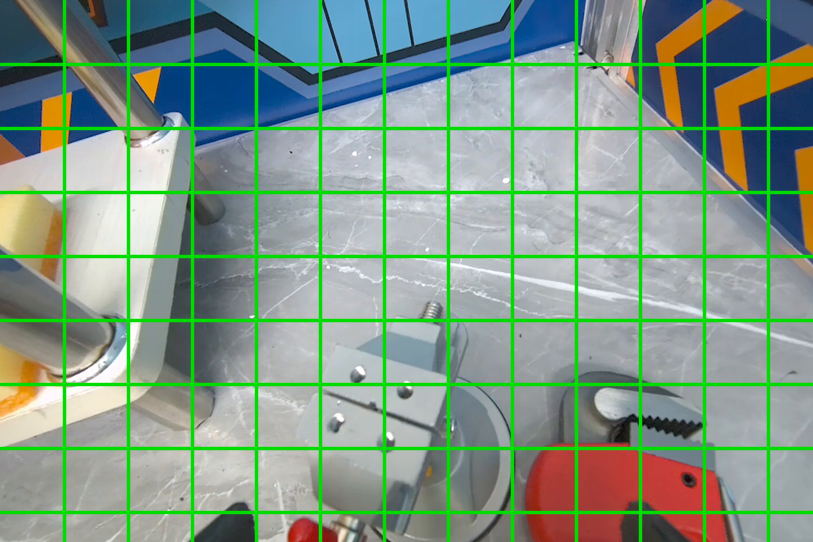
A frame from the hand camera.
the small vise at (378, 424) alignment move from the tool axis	0.6 inches to the left, then 0.7 inches up
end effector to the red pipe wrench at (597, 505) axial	1.1 inches
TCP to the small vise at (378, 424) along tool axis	0.5 inches
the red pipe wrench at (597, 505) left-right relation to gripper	right
